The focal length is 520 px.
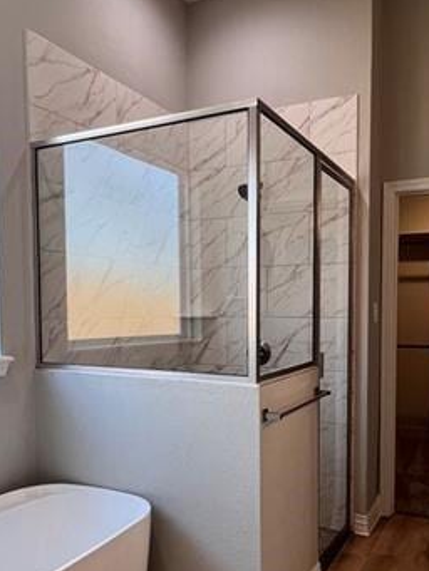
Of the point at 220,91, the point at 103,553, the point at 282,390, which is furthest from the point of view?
the point at 220,91

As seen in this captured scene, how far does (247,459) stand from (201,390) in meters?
0.29

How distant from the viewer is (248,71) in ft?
10.8

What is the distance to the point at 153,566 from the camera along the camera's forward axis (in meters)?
1.99

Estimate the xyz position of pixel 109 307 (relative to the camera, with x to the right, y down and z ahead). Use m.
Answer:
(-0.49, 0.13, 2.61)

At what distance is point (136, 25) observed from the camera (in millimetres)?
3055

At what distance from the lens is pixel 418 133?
3057 millimetres

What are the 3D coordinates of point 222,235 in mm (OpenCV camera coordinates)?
(54, -234, 2701)

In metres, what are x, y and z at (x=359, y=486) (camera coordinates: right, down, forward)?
(0.84, 1.16, 2.82)

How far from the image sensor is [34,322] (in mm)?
2353

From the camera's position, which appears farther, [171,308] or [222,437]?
[171,308]

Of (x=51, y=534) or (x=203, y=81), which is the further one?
(x=203, y=81)

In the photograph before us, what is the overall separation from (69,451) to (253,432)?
890 mm

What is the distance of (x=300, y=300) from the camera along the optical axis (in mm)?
2446

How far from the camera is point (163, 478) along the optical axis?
197cm

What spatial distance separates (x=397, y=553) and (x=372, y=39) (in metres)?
2.76

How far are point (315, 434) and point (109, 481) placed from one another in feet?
3.04

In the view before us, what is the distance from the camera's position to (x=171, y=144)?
8.25 feet

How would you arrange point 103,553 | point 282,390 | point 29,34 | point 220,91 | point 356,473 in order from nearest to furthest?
point 103,553
point 282,390
point 29,34
point 356,473
point 220,91

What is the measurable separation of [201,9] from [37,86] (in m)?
1.51

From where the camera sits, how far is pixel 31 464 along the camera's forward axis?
227 cm

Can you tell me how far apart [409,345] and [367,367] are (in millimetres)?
2305

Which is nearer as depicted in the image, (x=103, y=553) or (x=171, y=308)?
(x=103, y=553)
